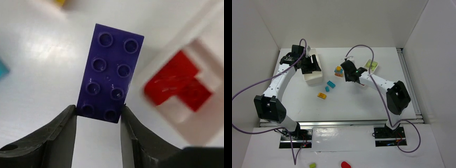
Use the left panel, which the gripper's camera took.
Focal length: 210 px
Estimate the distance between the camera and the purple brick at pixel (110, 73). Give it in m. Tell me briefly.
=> Depth: 0.129 m.
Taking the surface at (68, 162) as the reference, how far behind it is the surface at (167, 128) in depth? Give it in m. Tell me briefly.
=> 0.153 m, approximately.
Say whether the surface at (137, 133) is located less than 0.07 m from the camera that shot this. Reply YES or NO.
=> NO
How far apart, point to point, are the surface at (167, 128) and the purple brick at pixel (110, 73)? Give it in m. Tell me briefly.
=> roughly 0.169 m
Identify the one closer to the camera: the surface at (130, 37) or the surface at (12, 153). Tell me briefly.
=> Looks like the surface at (12, 153).
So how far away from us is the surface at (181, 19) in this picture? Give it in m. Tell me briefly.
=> 0.249 m from the camera.
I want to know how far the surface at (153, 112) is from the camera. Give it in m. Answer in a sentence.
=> The surface at (153, 112) sits about 0.262 m away.
